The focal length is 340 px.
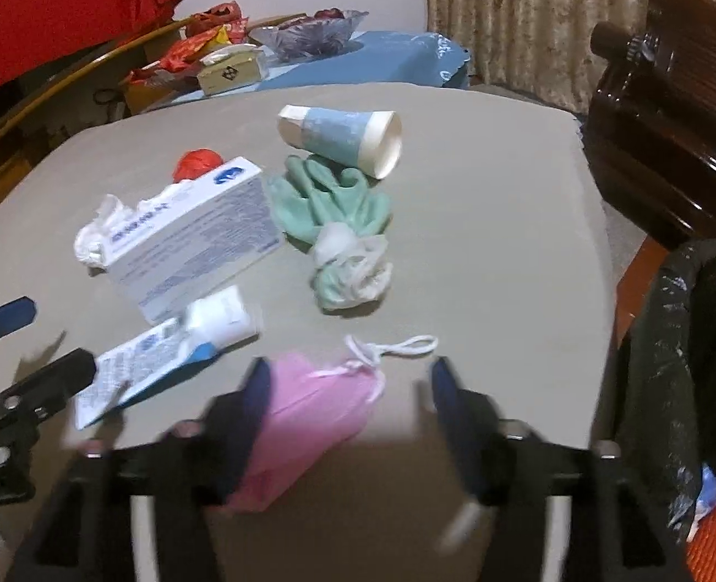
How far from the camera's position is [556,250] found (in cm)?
18.3

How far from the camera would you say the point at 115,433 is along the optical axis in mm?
135

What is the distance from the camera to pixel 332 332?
0.166 meters

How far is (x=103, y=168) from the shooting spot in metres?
0.384

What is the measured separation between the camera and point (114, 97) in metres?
1.046

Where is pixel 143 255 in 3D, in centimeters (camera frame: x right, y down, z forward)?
(-11.2, -1.8, 15.0)

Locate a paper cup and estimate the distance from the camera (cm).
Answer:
[344, 139], 21.0 cm

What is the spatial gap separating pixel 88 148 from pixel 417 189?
2.326 ft

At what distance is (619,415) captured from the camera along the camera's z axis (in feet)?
0.366

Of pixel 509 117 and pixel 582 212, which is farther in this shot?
pixel 509 117

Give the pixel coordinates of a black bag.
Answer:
(708, 351)

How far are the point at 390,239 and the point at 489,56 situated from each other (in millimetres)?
2216

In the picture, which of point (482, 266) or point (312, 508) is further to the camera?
point (482, 266)

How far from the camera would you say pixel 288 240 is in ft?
0.698

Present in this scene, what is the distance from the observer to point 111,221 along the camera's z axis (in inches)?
8.18

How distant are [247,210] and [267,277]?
0.041 meters

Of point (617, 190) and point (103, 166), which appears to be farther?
point (617, 190)

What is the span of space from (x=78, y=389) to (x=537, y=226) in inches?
10.71

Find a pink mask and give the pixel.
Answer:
[311, 428]

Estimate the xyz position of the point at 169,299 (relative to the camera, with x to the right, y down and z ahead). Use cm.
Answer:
(-11.0, 0.6, 17.6)
